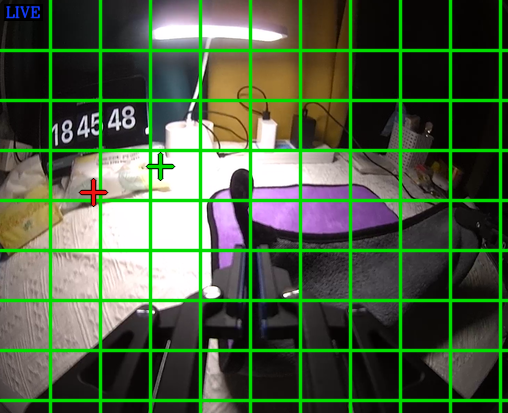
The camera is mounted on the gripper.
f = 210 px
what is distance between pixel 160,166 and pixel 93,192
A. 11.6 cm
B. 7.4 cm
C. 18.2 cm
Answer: A.
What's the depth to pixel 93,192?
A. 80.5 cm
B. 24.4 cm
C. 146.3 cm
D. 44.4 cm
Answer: B.
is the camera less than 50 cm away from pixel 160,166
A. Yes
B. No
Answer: A.
